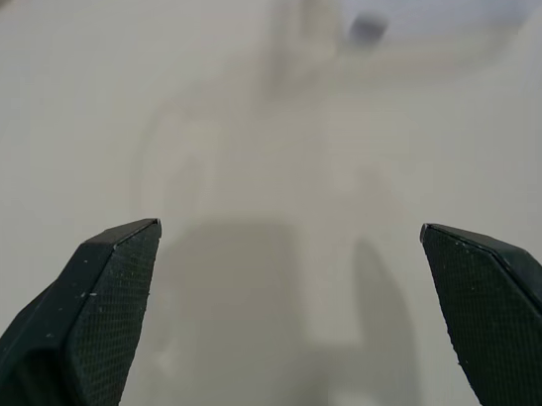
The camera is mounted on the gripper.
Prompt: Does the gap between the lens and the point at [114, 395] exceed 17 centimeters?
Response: No

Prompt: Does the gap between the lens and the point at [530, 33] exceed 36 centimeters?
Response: No

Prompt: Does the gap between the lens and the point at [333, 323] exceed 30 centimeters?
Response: No

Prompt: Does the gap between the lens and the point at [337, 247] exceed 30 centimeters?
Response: No

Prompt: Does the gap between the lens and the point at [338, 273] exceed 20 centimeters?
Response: No

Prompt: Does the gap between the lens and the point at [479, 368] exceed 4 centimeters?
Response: Yes

